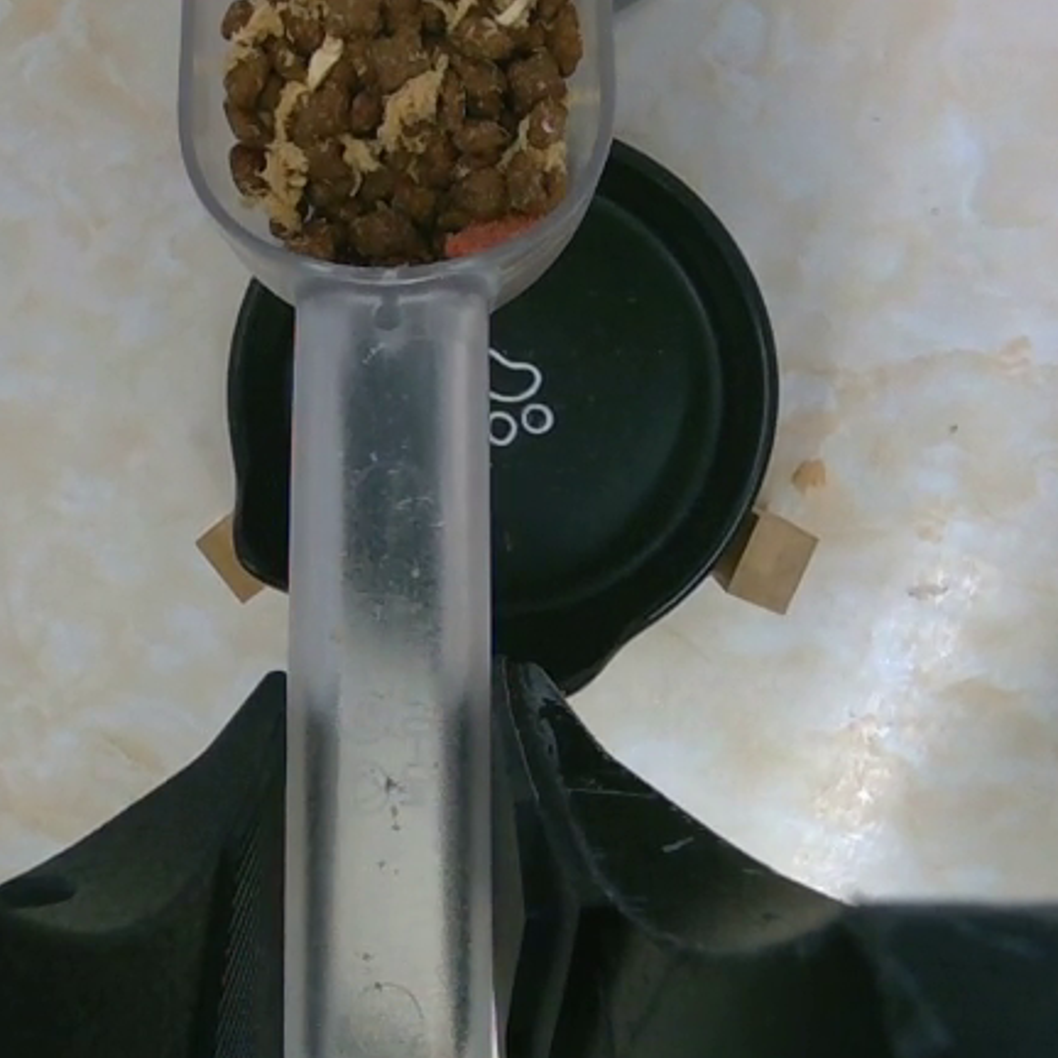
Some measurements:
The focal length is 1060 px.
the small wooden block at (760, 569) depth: 0.252 m.
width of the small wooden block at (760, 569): 0.019 m.
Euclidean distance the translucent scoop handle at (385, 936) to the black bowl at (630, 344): 0.186 m.
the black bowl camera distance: 0.266 m.
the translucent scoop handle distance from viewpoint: 0.117 m.
